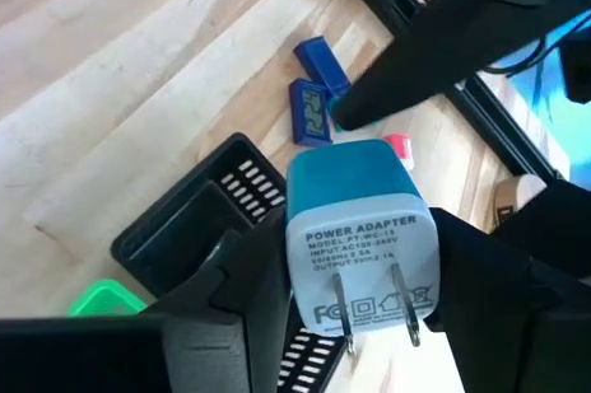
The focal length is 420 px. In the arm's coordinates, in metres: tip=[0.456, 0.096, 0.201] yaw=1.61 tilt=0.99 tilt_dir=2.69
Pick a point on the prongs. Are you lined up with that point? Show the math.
Prongs: at (404, 300)
Where the gripper would land, going straight down: (154, 313)
Gap right in the picture ≈ -0.005 m (measured in the arm's xy plane; from this camera angle, the point appears right of the landing spot)
Gap up in the picture ≈ -0.020 m (measured in the arm's xy plane; from this camera angle, the point appears above the landing spot)
Picture right, in the arm's axes = (cos(yaw), sin(yaw)) = (cos(1.61), sin(1.61)) = (-0.039, 0.999)
Picture up, in the arm's axes = (-sin(yaw), cos(yaw)) = (-0.999, -0.039)
Move = gap right * picture right + gap up * picture up = -0.005 * (-0.039, 0.999) + (-0.020) * (-0.999, -0.039) = (0.020, -0.004) m
New position = tip + move = (0.456, 0.096) + (0.020, -0.004) = (0.476, 0.092) m
Length of the move = sqrt(0.020^2 + (-0.004)^2) = 0.02040 m
Lined up (within 0.02 m)? 0.02040 >= 0.02, so no
